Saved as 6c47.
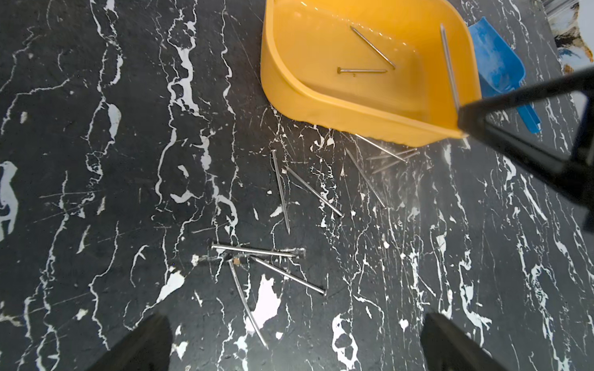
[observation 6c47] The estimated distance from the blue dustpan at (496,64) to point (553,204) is 0.222 meters.
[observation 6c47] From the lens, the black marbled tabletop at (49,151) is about 0.188 meters away.
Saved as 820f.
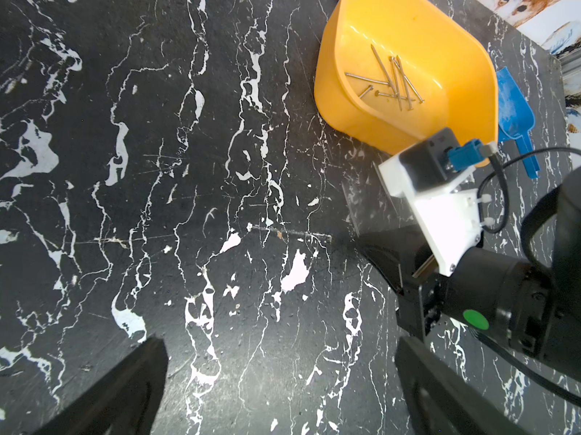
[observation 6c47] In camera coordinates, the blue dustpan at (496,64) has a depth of 0.423 meters.
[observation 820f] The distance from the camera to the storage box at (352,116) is 0.245 meters.
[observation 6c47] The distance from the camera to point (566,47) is 0.556 meters.
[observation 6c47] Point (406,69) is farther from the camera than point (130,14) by 0.109 meters.
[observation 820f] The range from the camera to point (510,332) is 0.172 meters.
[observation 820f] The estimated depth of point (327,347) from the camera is 0.258 meters.
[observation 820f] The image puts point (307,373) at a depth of 0.246 meters.
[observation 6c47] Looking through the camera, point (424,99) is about 0.337 meters away.
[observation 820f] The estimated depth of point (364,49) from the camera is 0.314 meters.
